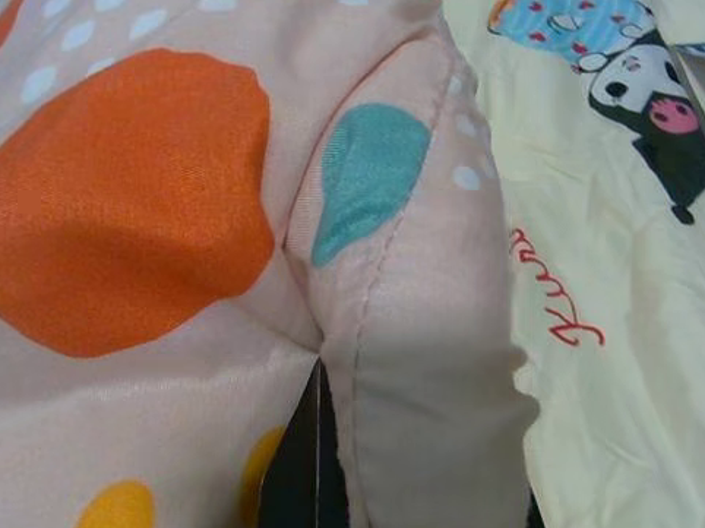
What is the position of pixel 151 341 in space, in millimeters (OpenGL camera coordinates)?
(-33, -13, -95)

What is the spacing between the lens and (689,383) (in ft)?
1.19

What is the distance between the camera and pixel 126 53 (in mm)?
114

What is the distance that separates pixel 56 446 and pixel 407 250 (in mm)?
63

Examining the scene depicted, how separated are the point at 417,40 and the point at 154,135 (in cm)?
5.9

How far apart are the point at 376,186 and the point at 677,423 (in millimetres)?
336

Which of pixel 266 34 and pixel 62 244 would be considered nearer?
pixel 62 244

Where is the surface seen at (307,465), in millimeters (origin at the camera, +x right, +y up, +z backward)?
(-6, -25, -73)

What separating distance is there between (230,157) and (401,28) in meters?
0.05

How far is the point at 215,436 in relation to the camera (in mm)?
94

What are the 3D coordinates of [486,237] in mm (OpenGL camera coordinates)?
(19, 4, -86)

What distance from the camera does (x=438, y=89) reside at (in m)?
0.11

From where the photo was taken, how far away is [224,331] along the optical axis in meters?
0.10

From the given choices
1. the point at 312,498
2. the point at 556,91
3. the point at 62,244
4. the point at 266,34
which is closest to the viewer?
the point at 312,498

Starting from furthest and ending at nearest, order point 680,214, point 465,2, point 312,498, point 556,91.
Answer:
point 465,2
point 556,91
point 680,214
point 312,498

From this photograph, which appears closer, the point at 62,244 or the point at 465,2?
the point at 62,244

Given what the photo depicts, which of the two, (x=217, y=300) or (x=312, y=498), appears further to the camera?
(x=217, y=300)

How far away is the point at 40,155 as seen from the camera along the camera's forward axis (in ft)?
0.31

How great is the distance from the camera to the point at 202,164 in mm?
96

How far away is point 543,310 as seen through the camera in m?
0.39

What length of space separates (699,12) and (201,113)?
0.61m

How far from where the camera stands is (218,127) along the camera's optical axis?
9.9cm

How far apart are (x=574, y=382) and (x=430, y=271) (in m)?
0.32
